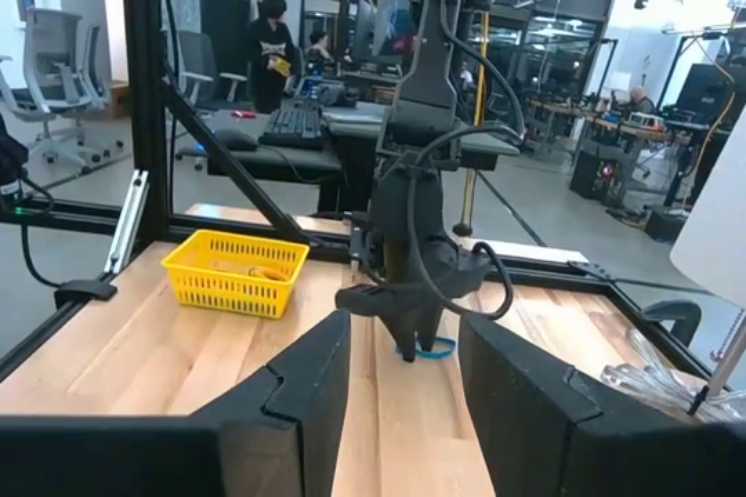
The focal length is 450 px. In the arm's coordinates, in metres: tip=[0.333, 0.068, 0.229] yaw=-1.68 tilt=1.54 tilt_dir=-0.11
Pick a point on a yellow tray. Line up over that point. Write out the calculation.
Yellow tray: pixel (228, 282)
Going straight down, the gripper lands: below the image
Error right in the image ≈ -0.151 m
Error up in the image ≈ 0.367 m
Image right, in the arm's axes = (cos(yaw), sin(yaw)) = (cos(-1.68), sin(-1.68)) = (-0.109, -0.994)
Image up, in the arm's axes = (-sin(yaw), cos(yaw)) = (0.994, -0.109)
Move = error right × image right + error up × image up = -0.151 × (-0.109, -0.994) + 0.367 × (0.994, -0.109) = (0.381, 0.110) m
Goal = tip + move = (0.333, 0.068) + (0.381, 0.110) = (0.714, 0.178) m
Distance to move = √(0.381² + 0.110²) = 0.397 m
Lined up to begin with (within 0.02 m)? 0.397 ≥ 0.02, so no
